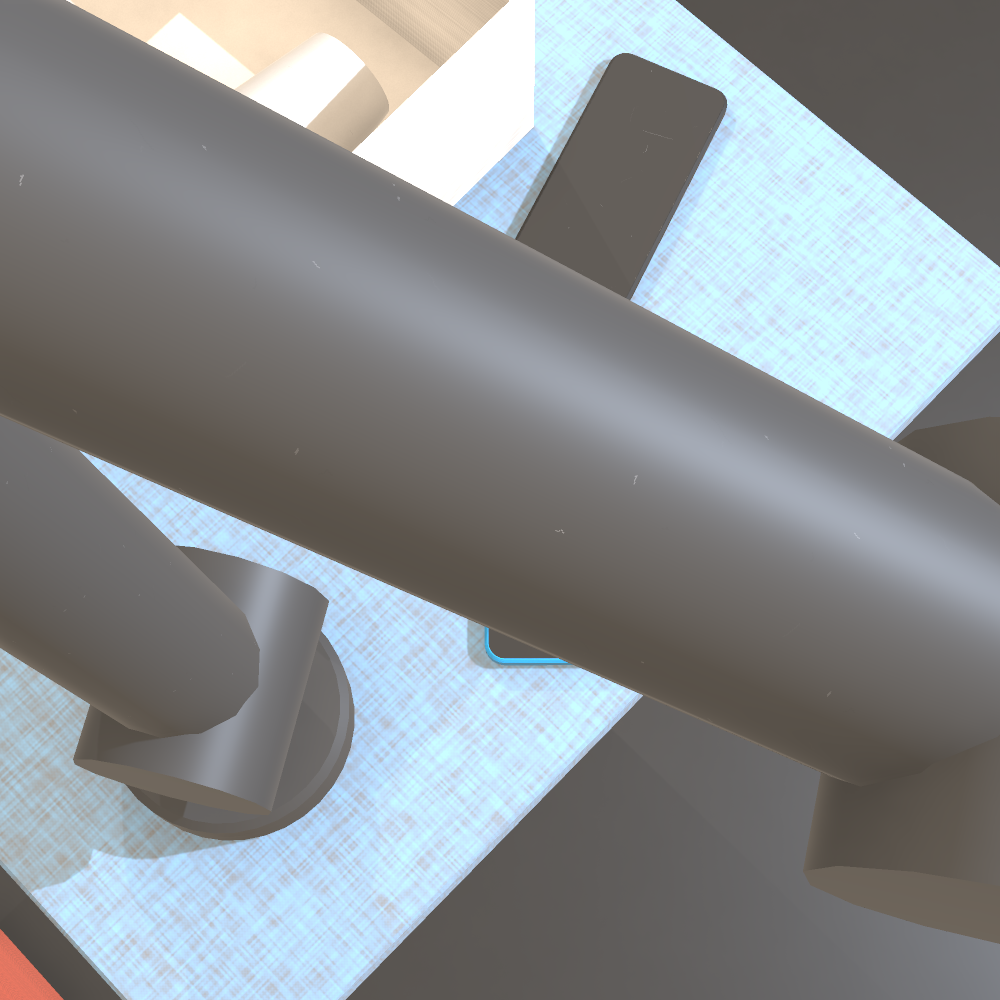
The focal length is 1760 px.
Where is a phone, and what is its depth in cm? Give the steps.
Location: (624, 172)
Endpoints: (569, 139), (681, 198)
Span in the image = √((681 - 569)² + (198 - 139)²) = 127 px
Real span ≈ 6.9 cm
Depth = focal length × real span / span in the image = 1760 × 6.9 / 127 = 95.6 cm
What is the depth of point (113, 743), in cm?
72.6
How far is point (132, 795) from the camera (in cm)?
85.2
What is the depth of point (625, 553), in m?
0.308
